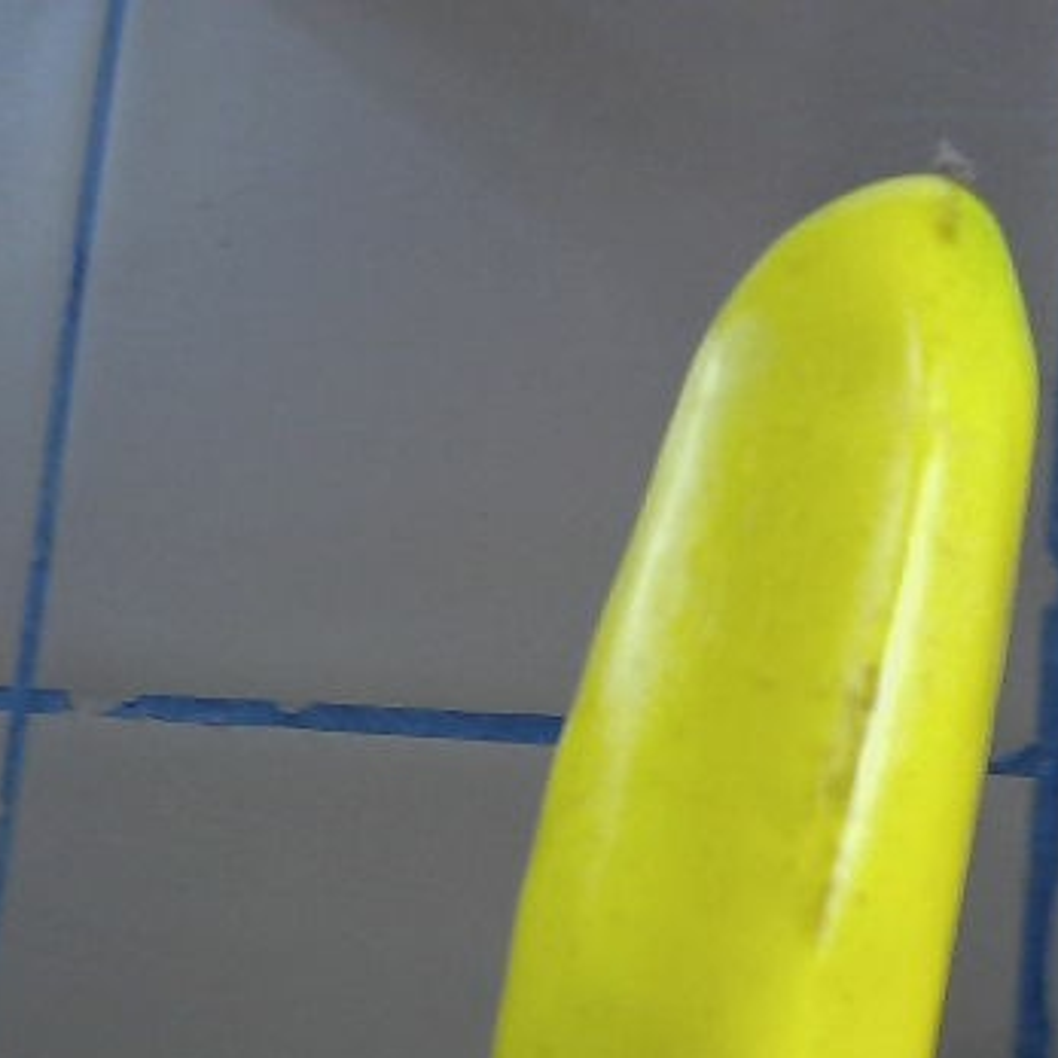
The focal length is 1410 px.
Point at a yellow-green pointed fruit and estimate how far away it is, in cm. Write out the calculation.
Pixel: (739, 900)
Opposite edges: (550, 793), (963, 857)
Span in the image = √((963 - 550)² + (857 - 793)²) = 418 px
Real span ≈ 3.7 cm
Depth = focal length × real span / span in the image = 1410 × 3.7 / 418 = 12.5 cm
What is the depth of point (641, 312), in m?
0.480
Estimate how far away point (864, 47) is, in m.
0.461
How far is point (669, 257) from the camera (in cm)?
47.9
